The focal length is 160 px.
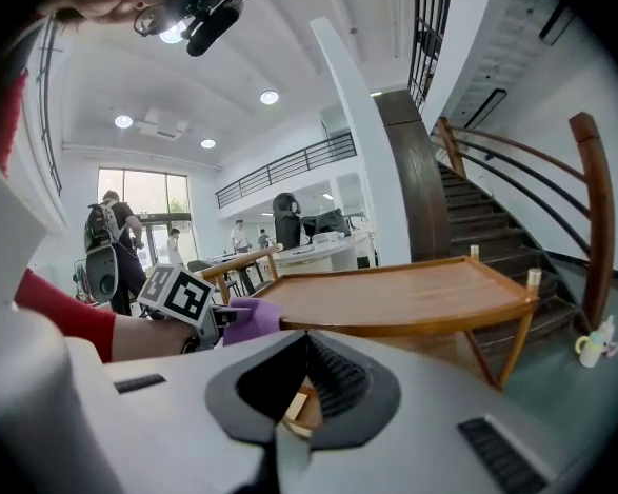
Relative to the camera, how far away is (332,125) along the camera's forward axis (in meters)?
4.582

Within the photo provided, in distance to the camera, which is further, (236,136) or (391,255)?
(236,136)

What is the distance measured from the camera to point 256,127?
469.2cm

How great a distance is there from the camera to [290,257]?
56.6 centimetres

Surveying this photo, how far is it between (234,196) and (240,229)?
2436 millimetres

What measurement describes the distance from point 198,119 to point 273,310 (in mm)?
6571

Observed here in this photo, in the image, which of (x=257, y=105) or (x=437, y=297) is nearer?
(x=437, y=297)

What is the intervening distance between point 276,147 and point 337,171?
7.515 feet

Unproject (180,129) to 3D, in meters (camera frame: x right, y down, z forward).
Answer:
(-4.049, -3.785, 3.542)

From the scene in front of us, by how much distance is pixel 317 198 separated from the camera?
5463 millimetres

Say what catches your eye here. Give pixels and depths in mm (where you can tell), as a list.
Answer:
- cloth (248, 321): 286 mm
- staircase (516, 228)

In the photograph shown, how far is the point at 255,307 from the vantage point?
0.303 m

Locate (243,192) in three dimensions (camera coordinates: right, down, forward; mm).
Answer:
(-2365, -2003, 5402)

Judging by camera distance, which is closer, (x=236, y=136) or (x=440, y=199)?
(x=440, y=199)

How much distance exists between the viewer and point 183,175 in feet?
15.726

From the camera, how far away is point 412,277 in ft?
1.055

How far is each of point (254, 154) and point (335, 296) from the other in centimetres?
613.7

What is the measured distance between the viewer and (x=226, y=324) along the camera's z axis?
0.250m
